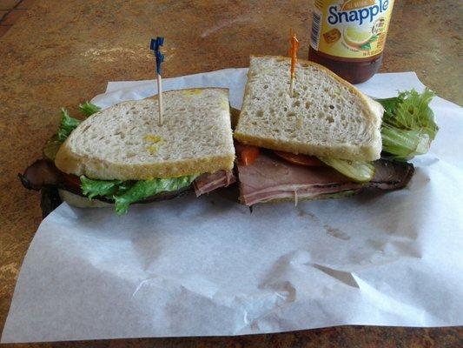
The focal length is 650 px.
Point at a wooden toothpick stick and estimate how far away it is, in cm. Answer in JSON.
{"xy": [159, 61], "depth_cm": 50.8}
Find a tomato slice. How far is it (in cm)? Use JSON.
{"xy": [300, 159], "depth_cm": 52.7}
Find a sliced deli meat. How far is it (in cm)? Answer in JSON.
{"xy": [72, 182], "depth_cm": 51.2}
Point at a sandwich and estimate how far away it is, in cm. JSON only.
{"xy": [139, 150], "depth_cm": 51.7}
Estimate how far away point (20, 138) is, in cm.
60.5
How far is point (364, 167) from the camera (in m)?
0.521
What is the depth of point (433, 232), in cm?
48.1
